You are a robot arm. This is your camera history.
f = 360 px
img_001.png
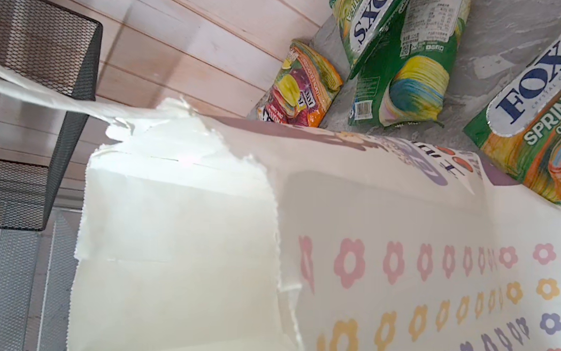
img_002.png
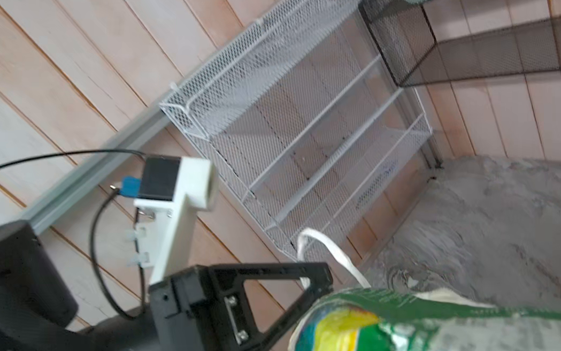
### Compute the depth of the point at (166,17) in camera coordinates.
541 millimeters

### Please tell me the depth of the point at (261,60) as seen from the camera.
532 millimeters

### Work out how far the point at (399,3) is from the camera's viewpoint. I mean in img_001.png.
343 millimeters

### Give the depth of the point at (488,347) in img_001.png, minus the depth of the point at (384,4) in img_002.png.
-328 millimeters

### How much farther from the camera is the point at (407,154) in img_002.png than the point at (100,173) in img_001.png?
402 millimeters

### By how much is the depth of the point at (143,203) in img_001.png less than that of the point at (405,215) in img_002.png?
503 millimeters

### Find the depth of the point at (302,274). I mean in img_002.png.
237 millimeters

